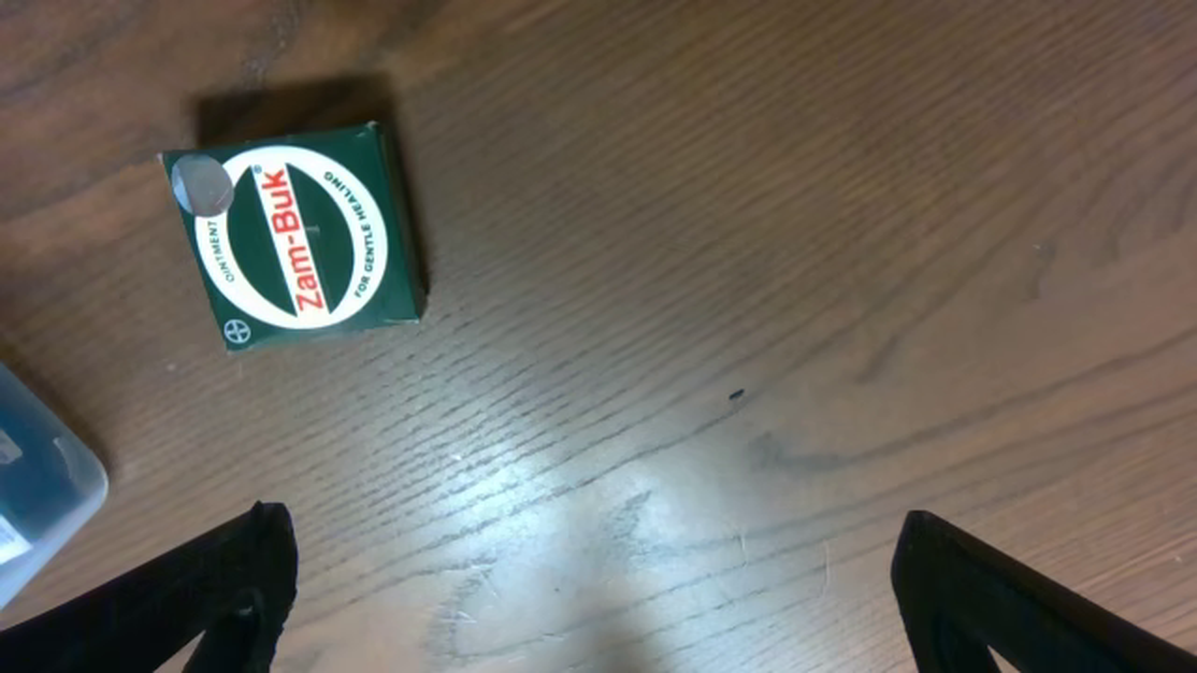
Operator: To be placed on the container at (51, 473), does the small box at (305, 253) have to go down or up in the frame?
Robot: Down.
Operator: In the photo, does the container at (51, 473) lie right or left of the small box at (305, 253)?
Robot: Left.
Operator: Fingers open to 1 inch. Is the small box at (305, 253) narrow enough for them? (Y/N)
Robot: N.
